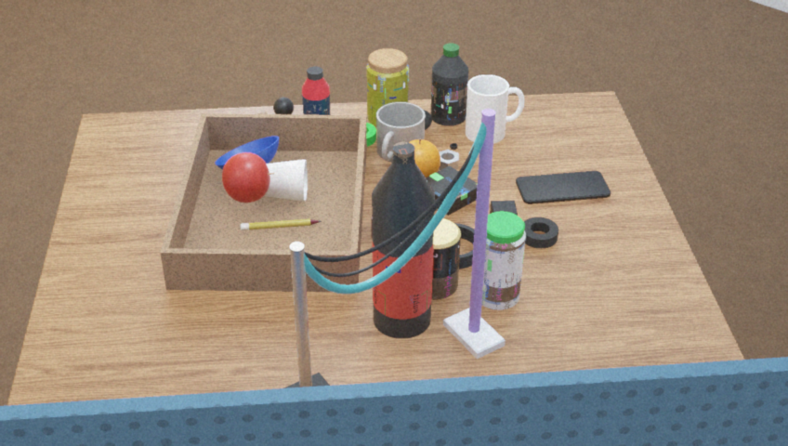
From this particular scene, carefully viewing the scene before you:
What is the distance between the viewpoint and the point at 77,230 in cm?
181.1

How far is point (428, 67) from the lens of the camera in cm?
355.3

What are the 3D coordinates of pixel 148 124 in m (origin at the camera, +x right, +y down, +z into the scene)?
(-0.471, -0.188, 2.072)

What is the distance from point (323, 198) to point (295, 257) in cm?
57.7

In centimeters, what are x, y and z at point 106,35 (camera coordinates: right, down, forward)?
(-98.8, -64.3, 371.6)

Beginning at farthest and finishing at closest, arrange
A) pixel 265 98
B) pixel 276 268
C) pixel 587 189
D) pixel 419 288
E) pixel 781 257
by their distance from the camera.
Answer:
pixel 265 98 > pixel 781 257 > pixel 587 189 > pixel 276 268 > pixel 419 288

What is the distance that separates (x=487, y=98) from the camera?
77.34 inches

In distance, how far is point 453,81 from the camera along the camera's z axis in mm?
2014

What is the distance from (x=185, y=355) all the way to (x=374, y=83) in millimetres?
678

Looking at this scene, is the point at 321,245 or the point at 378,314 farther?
the point at 321,245

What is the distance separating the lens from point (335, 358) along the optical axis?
1.576m

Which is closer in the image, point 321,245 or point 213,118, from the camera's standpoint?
point 321,245

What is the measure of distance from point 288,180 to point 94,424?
78.8 cm

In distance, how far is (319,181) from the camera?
75.65 inches

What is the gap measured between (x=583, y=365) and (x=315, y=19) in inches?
98.16

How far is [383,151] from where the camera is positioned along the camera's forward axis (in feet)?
6.303

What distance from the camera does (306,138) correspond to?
78.02 inches
